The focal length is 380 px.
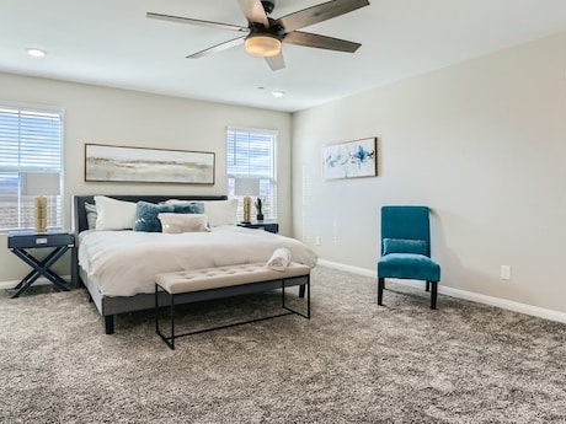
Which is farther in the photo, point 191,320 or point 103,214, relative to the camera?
point 103,214

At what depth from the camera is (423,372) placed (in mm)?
2438

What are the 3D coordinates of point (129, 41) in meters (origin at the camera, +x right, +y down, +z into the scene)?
(-1.42, -1.59, 3.50)

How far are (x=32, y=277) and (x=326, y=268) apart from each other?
3790 mm

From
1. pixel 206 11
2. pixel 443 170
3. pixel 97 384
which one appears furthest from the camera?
pixel 443 170

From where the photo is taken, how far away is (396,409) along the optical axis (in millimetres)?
2015

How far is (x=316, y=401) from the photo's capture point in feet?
6.84

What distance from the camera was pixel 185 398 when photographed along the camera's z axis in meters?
2.09

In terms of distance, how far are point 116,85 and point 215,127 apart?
1529mm

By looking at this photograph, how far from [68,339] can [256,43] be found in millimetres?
2617

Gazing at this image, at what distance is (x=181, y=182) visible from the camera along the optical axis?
221 inches

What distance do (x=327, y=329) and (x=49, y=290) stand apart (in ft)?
10.9

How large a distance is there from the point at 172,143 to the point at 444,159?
11.9 ft

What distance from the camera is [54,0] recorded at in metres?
2.75

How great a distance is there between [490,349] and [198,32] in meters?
3.43

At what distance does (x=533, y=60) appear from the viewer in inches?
141

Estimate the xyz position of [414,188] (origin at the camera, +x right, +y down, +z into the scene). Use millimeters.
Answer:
(1580, -287, 4694)

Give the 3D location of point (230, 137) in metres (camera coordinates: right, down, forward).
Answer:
(-0.83, -1.19, 6.06)

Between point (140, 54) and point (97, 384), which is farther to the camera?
point (140, 54)

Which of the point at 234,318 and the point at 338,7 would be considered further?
the point at 234,318

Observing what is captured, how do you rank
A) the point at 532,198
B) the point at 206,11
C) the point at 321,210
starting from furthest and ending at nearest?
the point at 321,210, the point at 532,198, the point at 206,11

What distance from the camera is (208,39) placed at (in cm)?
349

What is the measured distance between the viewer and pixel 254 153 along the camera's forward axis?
632cm
